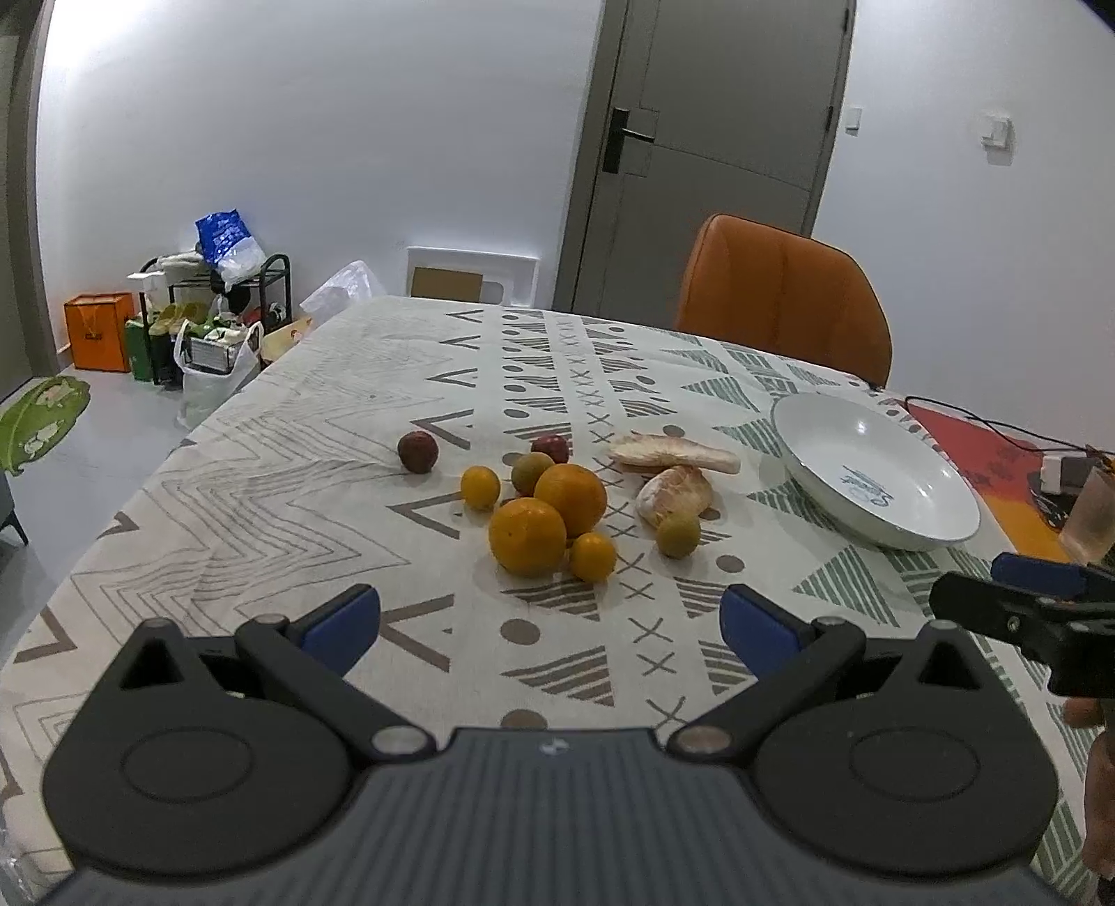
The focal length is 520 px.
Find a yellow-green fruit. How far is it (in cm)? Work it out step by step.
Location: (679, 533)
Edges: (656, 536), (700, 536)
Apparent span = 700 - 656 = 44 px
Real span: about 2.6 cm
Distance = focal length * real span / apparent span = 520 * 2.6 / 44 = 30.7 cm
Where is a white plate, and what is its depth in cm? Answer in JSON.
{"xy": [865, 470], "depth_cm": 40.9}
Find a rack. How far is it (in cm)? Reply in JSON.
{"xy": [277, 268], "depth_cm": 163.9}
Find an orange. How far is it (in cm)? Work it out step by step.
Location: (524, 530)
Edges: (527, 497), (527, 576)
Apparent span = 576 - 497 = 79 px
Real span: about 3.9 cm
Distance = focal length * real span / apparent span = 520 * 3.9 / 79 = 25.7 cm
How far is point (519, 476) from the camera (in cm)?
31.2
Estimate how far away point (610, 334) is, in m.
0.58
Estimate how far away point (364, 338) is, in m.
0.48
